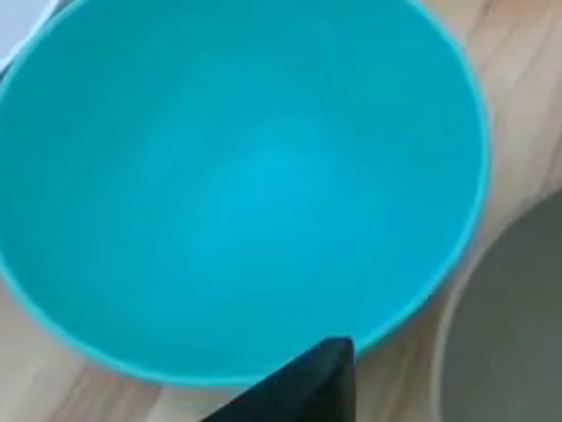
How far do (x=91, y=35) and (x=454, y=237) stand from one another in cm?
13.7

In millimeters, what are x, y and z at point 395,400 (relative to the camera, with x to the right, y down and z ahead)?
(42, 69, 263)

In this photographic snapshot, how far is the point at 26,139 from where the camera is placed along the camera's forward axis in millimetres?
247

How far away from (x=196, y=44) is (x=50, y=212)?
7.8 centimetres

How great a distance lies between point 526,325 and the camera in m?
0.239

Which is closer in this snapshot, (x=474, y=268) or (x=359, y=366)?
(x=474, y=268)

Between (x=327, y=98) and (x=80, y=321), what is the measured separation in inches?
4.74

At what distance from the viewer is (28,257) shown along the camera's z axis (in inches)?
9.10

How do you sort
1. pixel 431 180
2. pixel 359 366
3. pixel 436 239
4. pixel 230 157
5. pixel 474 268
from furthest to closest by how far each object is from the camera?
pixel 230 157
pixel 359 366
pixel 431 180
pixel 436 239
pixel 474 268

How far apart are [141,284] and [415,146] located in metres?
0.106

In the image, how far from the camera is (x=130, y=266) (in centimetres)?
26.7

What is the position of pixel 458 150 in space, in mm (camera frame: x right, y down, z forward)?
(57, -19, 231)

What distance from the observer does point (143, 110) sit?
280 millimetres

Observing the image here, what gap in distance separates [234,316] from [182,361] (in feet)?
0.131

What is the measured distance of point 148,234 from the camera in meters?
0.277

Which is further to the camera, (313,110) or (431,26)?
(313,110)

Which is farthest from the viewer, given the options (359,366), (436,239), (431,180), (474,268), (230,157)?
(230,157)

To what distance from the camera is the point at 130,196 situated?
0.911ft

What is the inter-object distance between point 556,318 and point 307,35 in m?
0.136

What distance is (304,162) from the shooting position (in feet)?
0.953

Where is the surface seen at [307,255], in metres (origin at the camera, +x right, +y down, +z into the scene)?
(0.011, 0.016, 0.275)

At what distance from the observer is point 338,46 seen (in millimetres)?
270

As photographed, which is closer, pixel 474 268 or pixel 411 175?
pixel 474 268
